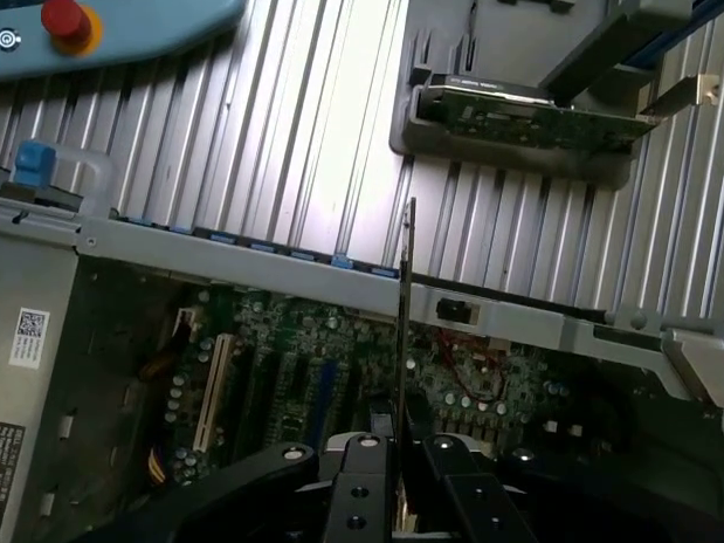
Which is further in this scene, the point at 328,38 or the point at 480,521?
the point at 328,38

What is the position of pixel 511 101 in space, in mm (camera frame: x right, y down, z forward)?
(99, -113, 305)

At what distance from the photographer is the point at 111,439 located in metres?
0.279

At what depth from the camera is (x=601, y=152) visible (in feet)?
1.163

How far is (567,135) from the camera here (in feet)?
1.103

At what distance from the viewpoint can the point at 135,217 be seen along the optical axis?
360mm

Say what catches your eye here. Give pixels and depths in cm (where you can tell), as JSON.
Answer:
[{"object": "ram", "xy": [406, 293]}, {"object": "case wall", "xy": [277, 252]}, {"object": "blue pendant", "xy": [103, 23], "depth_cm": 33.5}]

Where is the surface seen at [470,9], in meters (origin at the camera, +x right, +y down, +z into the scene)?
(0.090, -0.217, 0.382)

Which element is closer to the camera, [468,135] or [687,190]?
[468,135]

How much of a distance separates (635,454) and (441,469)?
0.918ft

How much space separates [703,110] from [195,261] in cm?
44.7

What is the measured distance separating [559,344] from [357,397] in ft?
0.595

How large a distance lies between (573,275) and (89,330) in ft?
1.154

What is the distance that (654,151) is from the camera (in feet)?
1.306

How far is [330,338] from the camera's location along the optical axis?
0.356 meters

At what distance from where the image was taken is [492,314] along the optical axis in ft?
0.693

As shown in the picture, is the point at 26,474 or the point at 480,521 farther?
the point at 26,474

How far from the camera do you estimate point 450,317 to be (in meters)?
0.210
